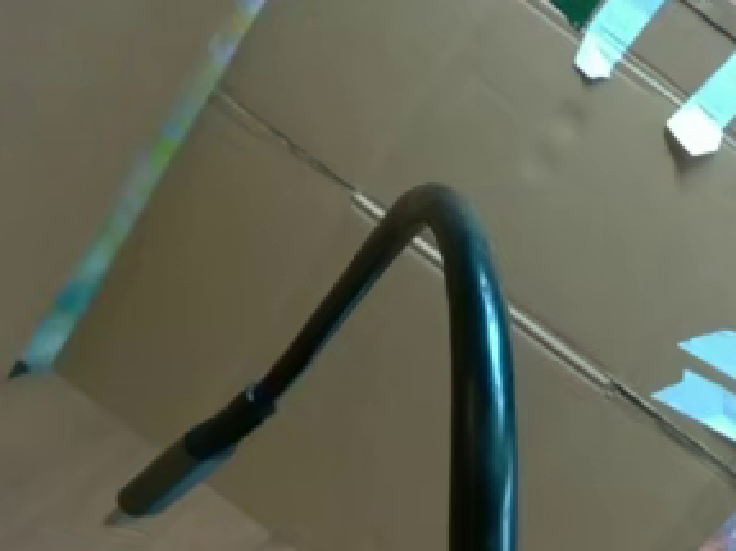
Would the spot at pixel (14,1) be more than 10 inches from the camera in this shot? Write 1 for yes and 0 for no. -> 1
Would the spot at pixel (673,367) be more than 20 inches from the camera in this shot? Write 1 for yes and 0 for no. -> 1
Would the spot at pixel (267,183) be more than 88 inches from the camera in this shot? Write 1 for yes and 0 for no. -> 0
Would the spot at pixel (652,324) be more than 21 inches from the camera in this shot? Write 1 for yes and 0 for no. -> 1
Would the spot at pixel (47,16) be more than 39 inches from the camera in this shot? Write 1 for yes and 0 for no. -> 0
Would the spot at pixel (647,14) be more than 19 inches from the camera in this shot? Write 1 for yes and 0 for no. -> 1
